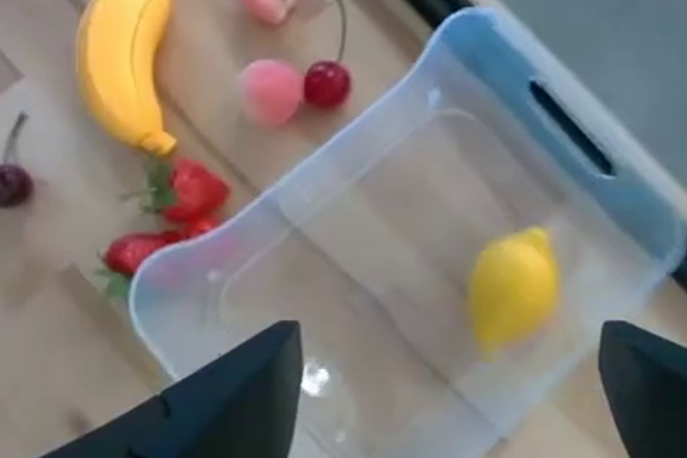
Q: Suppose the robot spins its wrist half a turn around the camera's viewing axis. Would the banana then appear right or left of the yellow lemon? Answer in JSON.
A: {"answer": "right"}
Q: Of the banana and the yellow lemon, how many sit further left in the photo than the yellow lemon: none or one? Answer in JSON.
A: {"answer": "one"}
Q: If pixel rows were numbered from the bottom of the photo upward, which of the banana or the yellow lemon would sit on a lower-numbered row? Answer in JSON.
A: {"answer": "the yellow lemon"}
